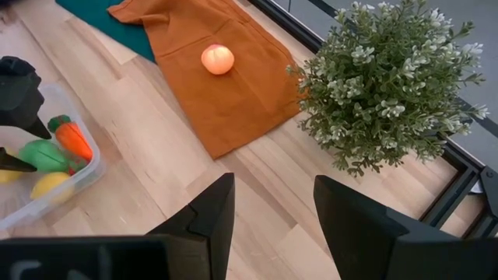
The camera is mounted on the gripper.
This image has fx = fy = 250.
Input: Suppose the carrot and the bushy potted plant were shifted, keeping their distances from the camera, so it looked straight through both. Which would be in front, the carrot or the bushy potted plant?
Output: The bushy potted plant.
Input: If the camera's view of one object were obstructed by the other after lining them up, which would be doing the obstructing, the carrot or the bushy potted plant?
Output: The bushy potted plant.
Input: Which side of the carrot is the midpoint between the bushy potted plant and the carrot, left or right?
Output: Right.
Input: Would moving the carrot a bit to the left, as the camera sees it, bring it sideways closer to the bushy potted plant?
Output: No.
